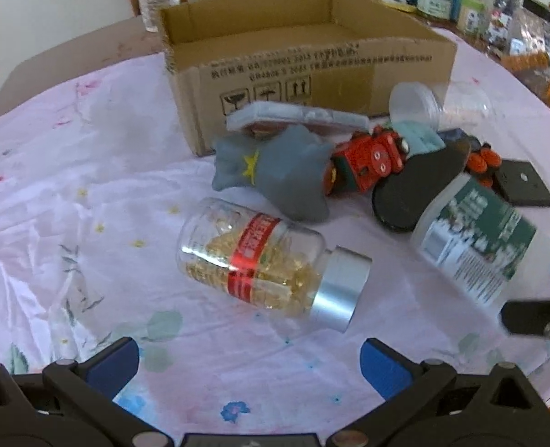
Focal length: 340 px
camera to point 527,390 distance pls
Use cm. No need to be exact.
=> Approx. 7 centimeters.
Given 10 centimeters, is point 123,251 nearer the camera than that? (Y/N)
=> N.
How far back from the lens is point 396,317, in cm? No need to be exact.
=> Approx. 18 centimeters.
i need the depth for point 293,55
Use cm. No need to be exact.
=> Approx. 22 centimeters.
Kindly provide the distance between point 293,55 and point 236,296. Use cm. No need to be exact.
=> Approx. 17 centimeters.
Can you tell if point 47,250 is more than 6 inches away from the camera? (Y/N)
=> Y.
